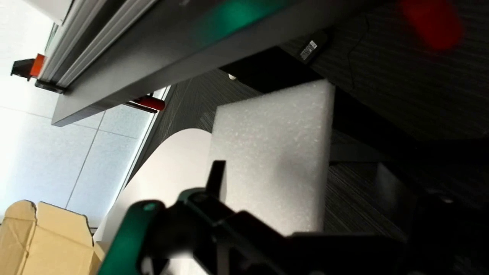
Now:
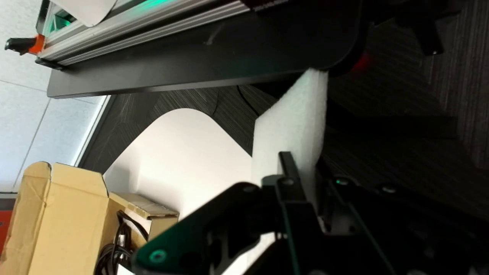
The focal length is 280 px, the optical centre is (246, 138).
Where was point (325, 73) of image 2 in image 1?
moved
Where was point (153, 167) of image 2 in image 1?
hidden
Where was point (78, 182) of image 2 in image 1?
[63, 227]
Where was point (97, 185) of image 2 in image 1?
[82, 231]
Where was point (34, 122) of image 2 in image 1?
[81, 157]
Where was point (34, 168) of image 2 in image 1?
[17, 208]
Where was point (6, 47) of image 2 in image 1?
[11, 72]
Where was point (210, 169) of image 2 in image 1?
hidden
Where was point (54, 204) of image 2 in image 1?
[36, 254]
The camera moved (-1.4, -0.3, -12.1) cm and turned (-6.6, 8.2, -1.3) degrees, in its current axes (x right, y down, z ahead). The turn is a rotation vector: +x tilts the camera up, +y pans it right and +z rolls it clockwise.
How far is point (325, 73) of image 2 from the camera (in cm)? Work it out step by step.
Same point in image 1: it moved, so can't triangulate
Estimated depth ~ 17.2 cm
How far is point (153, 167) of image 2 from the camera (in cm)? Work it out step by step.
Same point in image 1: hidden, so can't triangulate
Estimated depth ~ 44.5 cm
